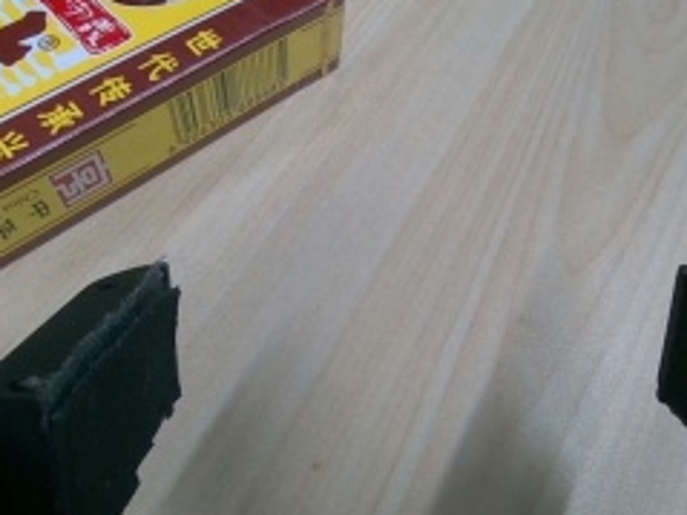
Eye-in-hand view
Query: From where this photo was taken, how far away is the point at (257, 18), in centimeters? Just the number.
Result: 13.6
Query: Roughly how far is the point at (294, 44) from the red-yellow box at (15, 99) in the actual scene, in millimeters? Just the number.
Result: 59
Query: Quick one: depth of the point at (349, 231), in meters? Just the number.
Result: 0.139
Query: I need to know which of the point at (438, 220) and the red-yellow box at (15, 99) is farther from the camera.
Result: point at (438, 220)
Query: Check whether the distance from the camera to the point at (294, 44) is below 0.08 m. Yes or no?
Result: No.
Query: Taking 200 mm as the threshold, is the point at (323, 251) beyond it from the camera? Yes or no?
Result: No.
